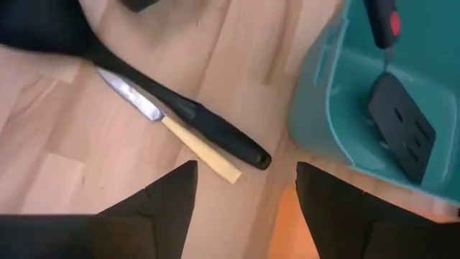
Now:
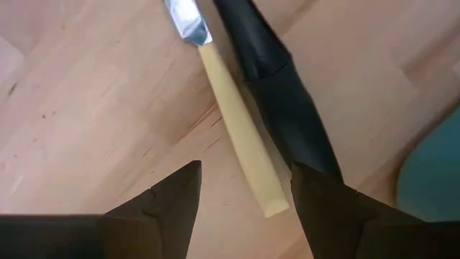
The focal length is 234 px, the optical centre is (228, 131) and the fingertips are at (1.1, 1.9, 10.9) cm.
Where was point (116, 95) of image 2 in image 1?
[134, 159]
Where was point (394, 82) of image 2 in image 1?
[259, 91]
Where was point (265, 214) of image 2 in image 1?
[231, 182]
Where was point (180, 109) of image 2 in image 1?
[166, 152]
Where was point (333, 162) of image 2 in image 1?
[254, 143]
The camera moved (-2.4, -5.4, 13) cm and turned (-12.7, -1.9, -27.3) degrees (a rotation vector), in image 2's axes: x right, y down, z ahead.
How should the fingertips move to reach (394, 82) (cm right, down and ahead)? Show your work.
Same point in image 1: (259, 91)
Lens distortion: small
Without the rotation = (259, 91) rotated by (12.7, 1.9, 27.3) degrees = (297, 59)
Disparity in x = 297 − 394 = -97 px
Pixels from centre = 297 − 228 = 69 px
Depth = (focal length × move right − pixels from centre × move ahead) / disparity = (234 × (-2.4) − 69 × 13) / (-97) = (-561.6 − 897) / (-97) = -1458.6 / (-97) = 15.0 cm
Right of the camera ≈ 10.8 cm
Down from the camera ≈ -3.2 cm
From the fingertips = (right, down, depth) − fingertips = (10.8, -3.2, 15.0) − (1.1, 1.9, 10.9) = (9.7, -5.1, 4.1) cm
Between the fingers? no
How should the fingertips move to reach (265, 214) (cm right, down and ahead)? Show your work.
Same point in image 1: (231, 182)
Lens distortion: small
Without the rotation = (231, 182) rotated by (12.7, 1.9, 27.3) degrees = (227, 129)
Disparity in y = 129 − 214 = -85 px
Pixels from centre = 129 − 131 = -2 px
Depth = (focal length × move down − pixels from centre × move ahead) / disparity = (234 × (-5.4) − (-2) × 13) / (-85) = (-1263.6 − (-26)) / (-85) = -1237.6 / (-85) = 14.6 cm
Right of the camera = (x − centre x) × depth / focal length = (265 − 228) × 14.6 / 234 = 2.3 cm
Down from the camera = (y − centre y) × depth / focal length = (214 − 131) × 14.6 / 234 = 5.2 cm
From the fingertips = (right, down, depth) − fingertips = (2.3, 5.2, 14.6) − (1.1, 1.9, 10.9) = (1.2, 3.3, 3.7) cm
Between the fingers? no
